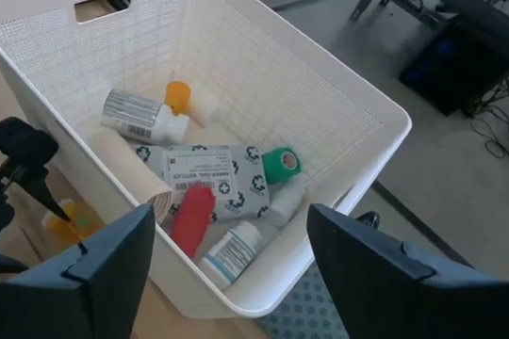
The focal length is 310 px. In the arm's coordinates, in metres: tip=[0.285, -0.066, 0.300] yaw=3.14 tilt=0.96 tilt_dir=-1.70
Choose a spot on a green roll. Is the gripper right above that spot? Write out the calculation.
Green roll: pixel (280, 160)
Going straight down, the gripper lands at: (198, 288)
Gap right in the picture ≈ 0.132 m
Gap up in the picture ≈ 0.209 m
Picture right, in the arm's axes = (cos(yaw), sin(yaw)) = (cos(3.14), sin(3.14)) = (-1.000, 0.002)
Picture up, in the arm's axes = (-sin(yaw), cos(yaw)) = (-0.002, -1.000)
Move = gap right × picture right + gap up × picture up = 0.132 × (-1.000, 0.002) + 0.209 × (-0.002, -1.000) = (-0.132, -0.209) m
New position = tip + move = (0.285, -0.066) + (-0.132, -0.209) = (0.153, -0.275) m
Distance to move = √((-0.132)² + (-0.209)²) = 0.247 m
Lined up (within 0.02 m)? 0.247 ≥ 0.02, so no
